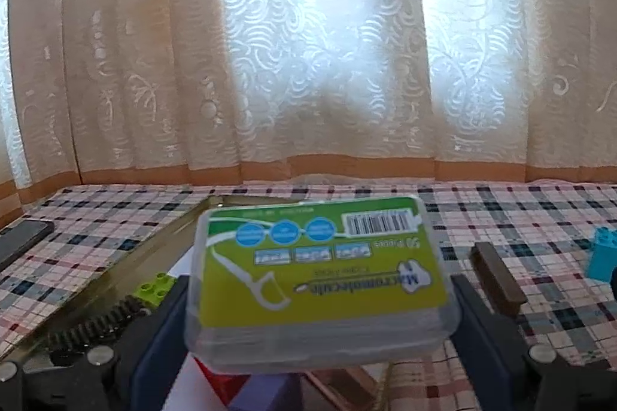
Based on the photo, the length of the green label is estimated at 69 mm.
Along the camera's viewing axis, the blue toy brick @ x=608, y=245 is 247 mm out.
For the black phone versus the green label, the deeper object is the black phone.
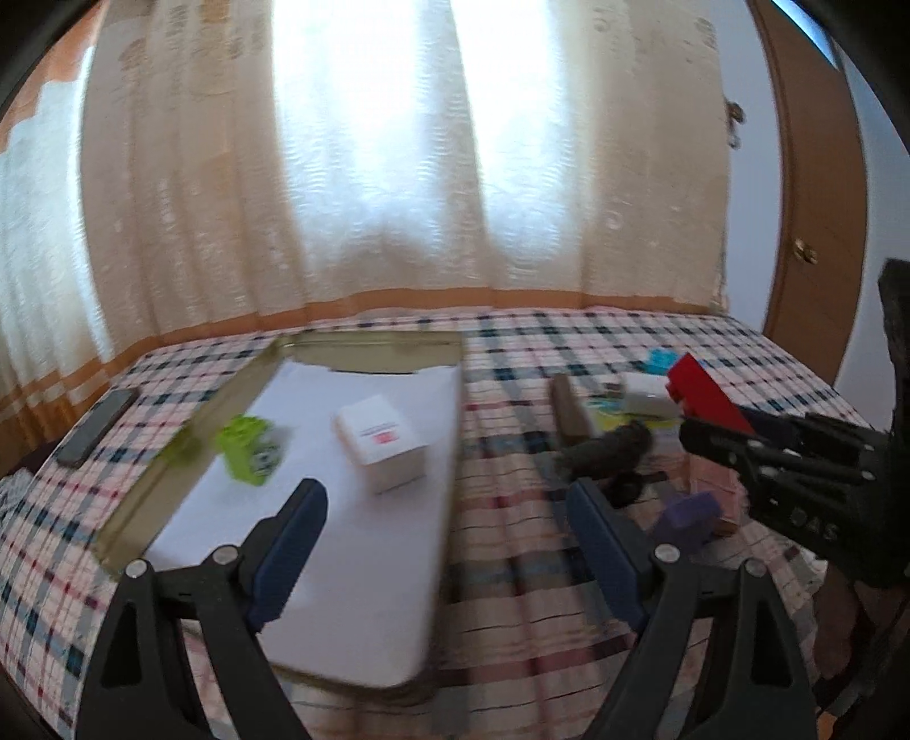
Along the camera's viewing axis, the white box @ x=374, y=432 is 229 mm out.
